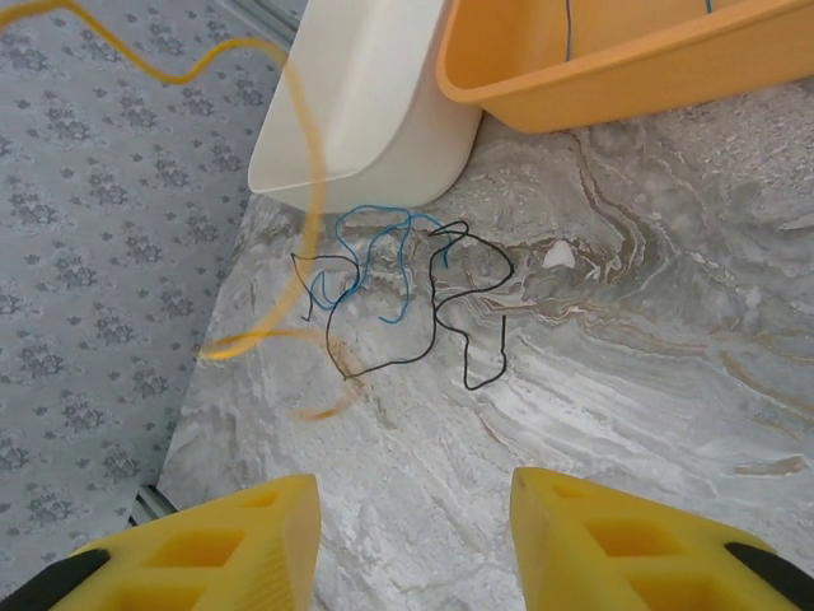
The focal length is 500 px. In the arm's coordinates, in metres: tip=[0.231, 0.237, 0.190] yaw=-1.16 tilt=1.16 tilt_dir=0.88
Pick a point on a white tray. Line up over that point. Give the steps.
White tray: pixel (397, 139)
Spot straight below the gripper: (724, 535)
Offset right in the picture: about -0.100 m
Offset up in the picture: about 0.242 m
Picture right, in the arm's axes = (cos(yaw), sin(yaw)) = (cos(-1.16), sin(-1.16)) = (0.399, -0.917)
Picture up, in the arm's axes = (-sin(yaw), cos(yaw)) = (0.917, 0.399)
Move = offset right * picture right + offset up * picture up = -0.100 * (0.399, -0.917) + 0.242 * (0.917, 0.399) = (0.182, 0.188) m
Goal = tip + move = (0.231, 0.237) + (0.182, 0.188) = (0.413, 0.425) m
Length of the move = sqrt(0.182^2 + 0.188^2) = 0.262 m
Already lined up (within 0.02 m)? 0.262 >= 0.02, so no
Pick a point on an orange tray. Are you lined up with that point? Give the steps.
Orange tray: pixel (645, 56)
Spot straight below the gripper: (724, 535)
Offset right in the picture: about 0.046 m, ignoring height (the point only appears left of the landing spot because of the viewpoint)
Offset up in the picture: about 0.186 m
Picture right, in the arm's axes = (cos(yaw), sin(yaw)) = (cos(-1.16), sin(-1.16)) = (0.399, -0.917)
Picture up, in the arm's axes = (-sin(yaw), cos(yaw)) = (0.917, 0.399)
Move = offset right * picture right + offset up * picture up = 0.046 * (0.399, -0.917) + 0.186 * (0.917, 0.399) = (0.189, 0.032) m
Goal = tip + move = (0.231, 0.237) + (0.189, 0.032) = (0.420, 0.269) m
Length of the move = sqrt(0.189^2 + 0.032^2) = 0.192 m
Lined up (within 0.02 m)? 0.192 >= 0.02, so no
